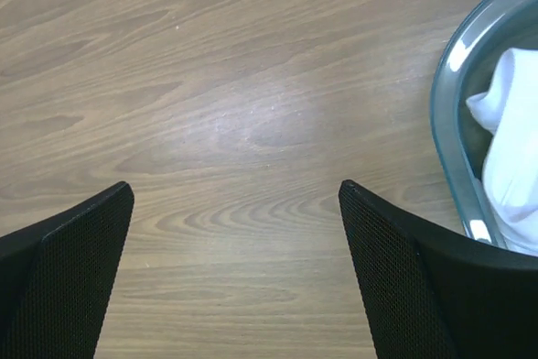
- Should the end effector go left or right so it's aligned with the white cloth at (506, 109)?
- Right.
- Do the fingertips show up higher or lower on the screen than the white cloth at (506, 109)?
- Lower.
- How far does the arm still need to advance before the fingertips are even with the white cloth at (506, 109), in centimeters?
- 6.6 centimeters.
